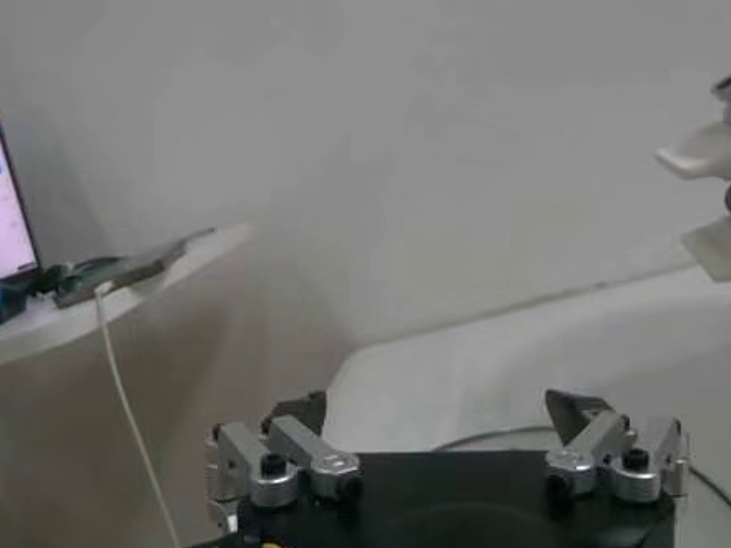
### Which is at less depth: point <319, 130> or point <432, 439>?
point <432, 439>

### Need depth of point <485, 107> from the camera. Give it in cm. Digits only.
62.0

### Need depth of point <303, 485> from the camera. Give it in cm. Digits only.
16.6

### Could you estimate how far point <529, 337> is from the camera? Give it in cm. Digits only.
58.6

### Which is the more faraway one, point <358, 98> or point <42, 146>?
point <42, 146>

